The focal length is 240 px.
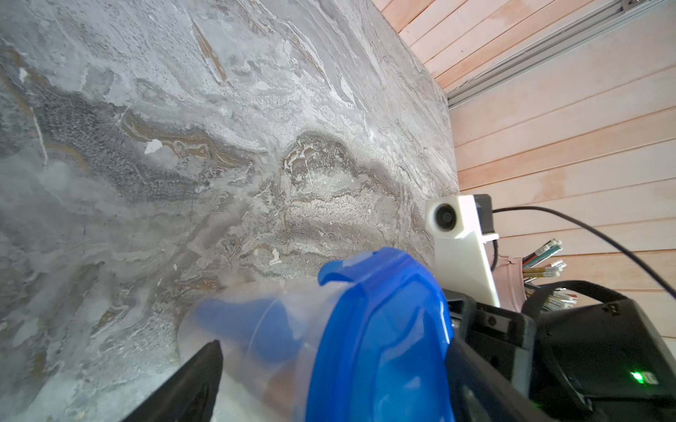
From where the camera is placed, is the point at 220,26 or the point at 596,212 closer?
the point at 220,26

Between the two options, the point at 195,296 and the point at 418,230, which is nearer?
the point at 195,296

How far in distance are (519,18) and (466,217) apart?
0.595 meters

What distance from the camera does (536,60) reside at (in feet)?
1.790

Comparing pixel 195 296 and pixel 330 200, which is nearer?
pixel 195 296

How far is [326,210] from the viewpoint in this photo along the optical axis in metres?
0.258

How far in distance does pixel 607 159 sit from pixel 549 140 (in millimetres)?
100

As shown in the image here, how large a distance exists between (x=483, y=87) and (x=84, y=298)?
2.641 ft

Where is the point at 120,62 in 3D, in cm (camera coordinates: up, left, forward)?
(9.5, 13.8, 15.5)

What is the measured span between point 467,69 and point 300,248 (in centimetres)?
66.1

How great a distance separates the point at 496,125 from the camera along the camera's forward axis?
59.5 cm

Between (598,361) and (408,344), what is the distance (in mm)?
121

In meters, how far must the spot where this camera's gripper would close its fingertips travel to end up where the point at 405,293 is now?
0.037

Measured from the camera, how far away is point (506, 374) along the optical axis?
12.8 cm

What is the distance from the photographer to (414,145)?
428 mm

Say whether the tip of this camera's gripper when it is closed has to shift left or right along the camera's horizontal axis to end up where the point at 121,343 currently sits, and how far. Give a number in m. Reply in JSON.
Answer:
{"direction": "left", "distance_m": 0.120}

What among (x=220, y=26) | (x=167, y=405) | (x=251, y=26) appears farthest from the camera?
(x=251, y=26)

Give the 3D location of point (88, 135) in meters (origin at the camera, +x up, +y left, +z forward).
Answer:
(0.045, 0.143, 0.139)

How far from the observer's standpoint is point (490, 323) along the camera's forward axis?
143 millimetres

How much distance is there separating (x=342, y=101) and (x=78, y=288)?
293 millimetres

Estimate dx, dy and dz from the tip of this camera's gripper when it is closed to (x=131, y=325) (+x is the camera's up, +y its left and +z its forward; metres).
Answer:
(-0.009, 0.118, 0.044)

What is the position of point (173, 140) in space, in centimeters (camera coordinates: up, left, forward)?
(5.1, 11.3, 16.9)

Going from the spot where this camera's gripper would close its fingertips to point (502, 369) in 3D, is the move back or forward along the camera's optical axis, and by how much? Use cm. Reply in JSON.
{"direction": "forward", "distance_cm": 3.4}

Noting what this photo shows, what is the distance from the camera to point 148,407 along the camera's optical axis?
2.52 inches

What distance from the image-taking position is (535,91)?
1.801 feet

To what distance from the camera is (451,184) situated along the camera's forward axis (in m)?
0.527

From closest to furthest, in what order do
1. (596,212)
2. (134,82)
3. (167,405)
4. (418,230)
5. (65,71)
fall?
(167,405)
(65,71)
(134,82)
(418,230)
(596,212)
